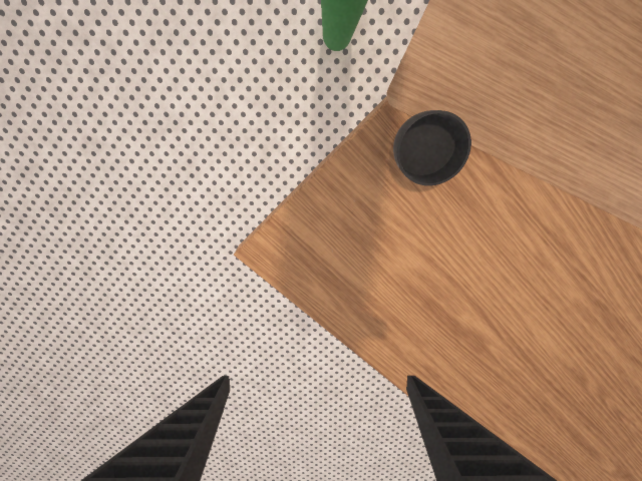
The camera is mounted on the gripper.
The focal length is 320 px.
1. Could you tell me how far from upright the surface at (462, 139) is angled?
3°
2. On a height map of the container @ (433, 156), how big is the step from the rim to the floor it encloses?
1in
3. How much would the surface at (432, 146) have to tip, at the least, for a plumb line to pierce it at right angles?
0°
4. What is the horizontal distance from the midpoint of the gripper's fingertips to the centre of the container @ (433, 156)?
5in
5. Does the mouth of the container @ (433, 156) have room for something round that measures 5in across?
No
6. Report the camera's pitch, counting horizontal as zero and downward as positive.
66°
